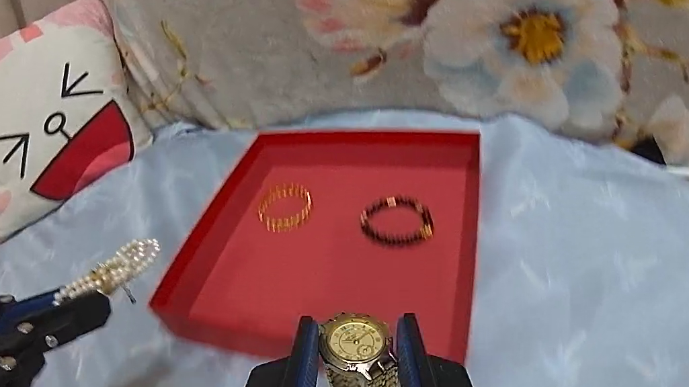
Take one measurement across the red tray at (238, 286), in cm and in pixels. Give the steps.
Actual size ≈ 25.6 cm
Edge pixels: (186, 240), (475, 247)
Size in the image = sqrt((475 - 186)^2 + (247 - 240)^2) = 289 px
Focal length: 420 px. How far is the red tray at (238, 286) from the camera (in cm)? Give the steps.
Distance = focal length * actual size / size in the image = 420 * 25.6 / 289 = 37.2 cm
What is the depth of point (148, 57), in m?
0.569
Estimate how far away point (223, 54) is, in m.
0.520
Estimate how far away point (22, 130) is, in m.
0.455
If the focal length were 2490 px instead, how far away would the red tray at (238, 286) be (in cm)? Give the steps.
Distance = focal length * actual size / size in the image = 2490 * 25.6 / 289 = 220.6 cm
